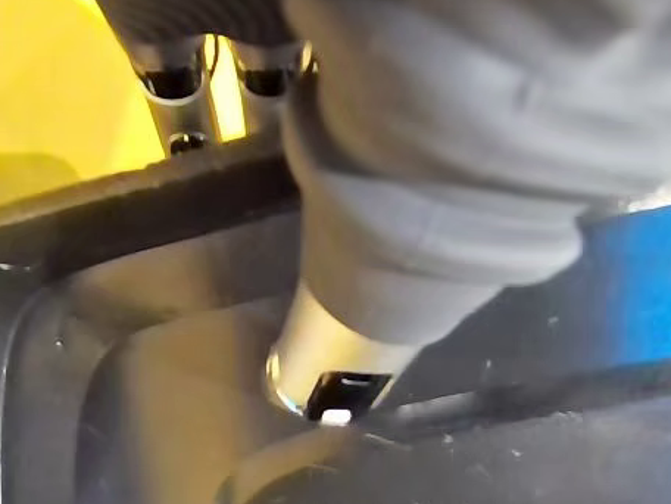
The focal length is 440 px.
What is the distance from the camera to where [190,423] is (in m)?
0.096

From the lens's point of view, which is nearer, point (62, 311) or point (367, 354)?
point (367, 354)

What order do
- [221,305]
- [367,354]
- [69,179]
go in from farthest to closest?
[69,179]
[221,305]
[367,354]

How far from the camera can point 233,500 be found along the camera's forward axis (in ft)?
0.306

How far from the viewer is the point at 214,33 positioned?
0.251 ft

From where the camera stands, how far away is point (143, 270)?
3.65 inches

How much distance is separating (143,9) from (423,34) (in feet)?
0.167

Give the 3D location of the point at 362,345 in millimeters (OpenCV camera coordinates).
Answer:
(4, 14, 67)

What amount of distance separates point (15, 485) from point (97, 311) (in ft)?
0.143

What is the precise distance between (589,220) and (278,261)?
0.215 feet

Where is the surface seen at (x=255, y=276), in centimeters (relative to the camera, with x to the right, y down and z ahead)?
(-1.7, 0.5, 9.4)

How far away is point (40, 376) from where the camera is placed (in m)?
0.098

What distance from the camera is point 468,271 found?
5.2 cm

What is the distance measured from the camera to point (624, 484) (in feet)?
0.294

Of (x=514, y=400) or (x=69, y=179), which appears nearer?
(x=514, y=400)

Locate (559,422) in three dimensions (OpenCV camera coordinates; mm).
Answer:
(46, 35, 88)

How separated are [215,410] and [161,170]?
0.054 m

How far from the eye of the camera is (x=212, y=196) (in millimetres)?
78

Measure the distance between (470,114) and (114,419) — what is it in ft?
0.325

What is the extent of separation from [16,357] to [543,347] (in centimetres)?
11.4

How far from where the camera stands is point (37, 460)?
96 millimetres

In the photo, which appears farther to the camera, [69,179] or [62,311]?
[69,179]

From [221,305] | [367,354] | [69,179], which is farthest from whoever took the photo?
[69,179]
